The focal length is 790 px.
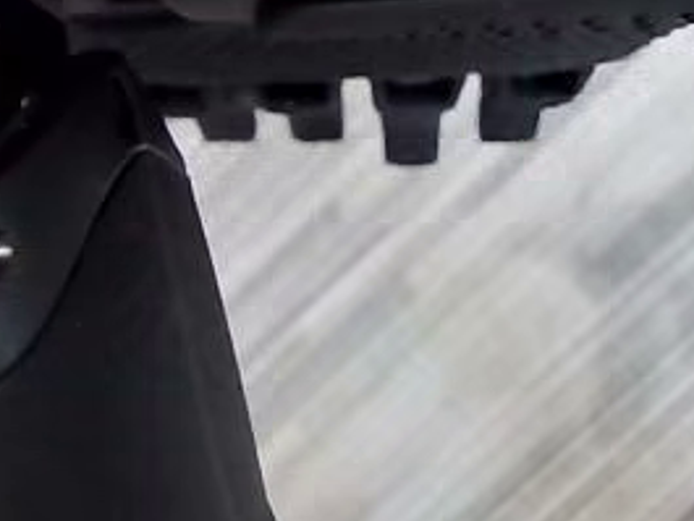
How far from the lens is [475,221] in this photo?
69.4 cm

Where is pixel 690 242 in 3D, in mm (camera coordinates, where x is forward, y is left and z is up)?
(643, -268, 16)

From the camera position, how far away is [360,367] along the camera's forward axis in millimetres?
691

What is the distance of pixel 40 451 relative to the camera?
2.19 inches

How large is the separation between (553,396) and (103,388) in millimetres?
618

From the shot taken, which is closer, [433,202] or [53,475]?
[53,475]

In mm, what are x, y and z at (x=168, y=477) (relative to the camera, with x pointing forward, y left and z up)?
(67, 15, -18)

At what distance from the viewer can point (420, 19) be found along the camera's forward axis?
0.077 meters

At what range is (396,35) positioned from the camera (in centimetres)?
7.9

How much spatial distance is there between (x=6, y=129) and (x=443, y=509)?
24.97 inches

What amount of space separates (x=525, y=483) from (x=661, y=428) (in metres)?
0.108

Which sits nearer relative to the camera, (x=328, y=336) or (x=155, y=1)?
(x=155, y=1)

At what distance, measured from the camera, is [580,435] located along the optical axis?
0.632 metres

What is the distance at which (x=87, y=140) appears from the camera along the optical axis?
5.8 cm

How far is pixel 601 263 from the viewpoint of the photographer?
2.159 ft

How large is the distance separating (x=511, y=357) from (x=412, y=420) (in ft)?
0.316

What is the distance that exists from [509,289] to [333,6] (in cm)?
61.7

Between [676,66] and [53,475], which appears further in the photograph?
[676,66]

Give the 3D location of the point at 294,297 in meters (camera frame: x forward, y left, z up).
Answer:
(0.725, 0.049, -0.033)

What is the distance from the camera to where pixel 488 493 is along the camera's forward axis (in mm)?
641

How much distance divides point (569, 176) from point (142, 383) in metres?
0.656
